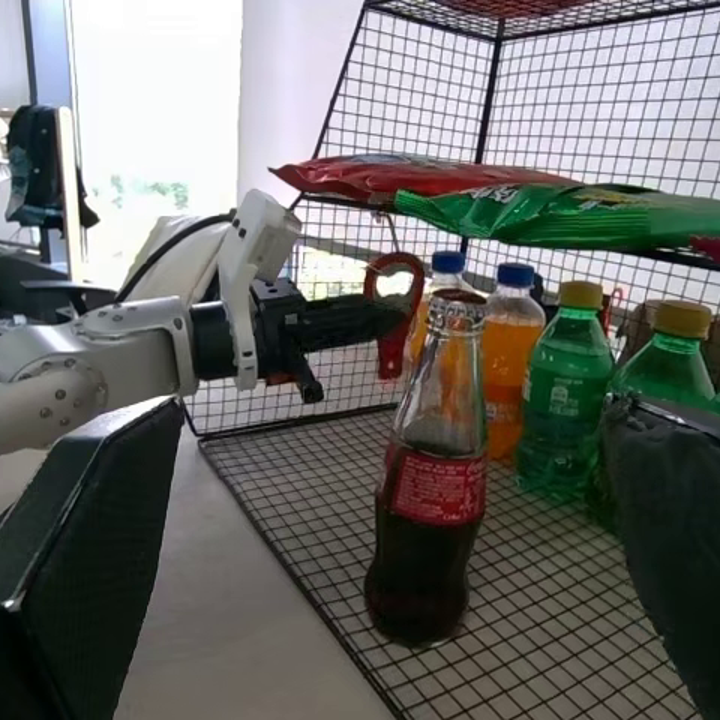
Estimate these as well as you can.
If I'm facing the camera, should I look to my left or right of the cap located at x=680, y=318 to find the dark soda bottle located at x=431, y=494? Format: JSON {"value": "right"}
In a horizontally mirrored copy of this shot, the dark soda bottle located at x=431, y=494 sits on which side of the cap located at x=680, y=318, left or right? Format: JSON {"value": "right"}
